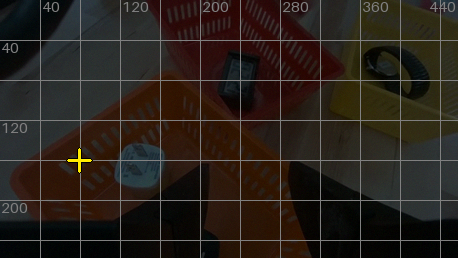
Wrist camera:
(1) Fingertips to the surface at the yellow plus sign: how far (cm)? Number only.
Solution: 11.2
